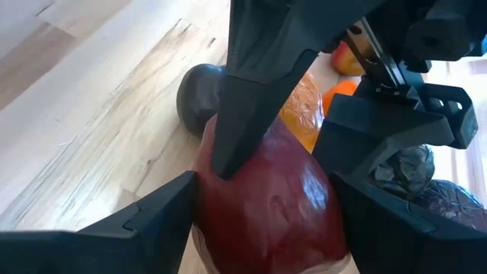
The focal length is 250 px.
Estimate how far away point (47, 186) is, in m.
0.151
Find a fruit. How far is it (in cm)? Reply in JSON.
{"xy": [265, 199], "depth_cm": 8.1}
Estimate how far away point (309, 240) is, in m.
0.078
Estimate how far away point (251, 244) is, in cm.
7.7
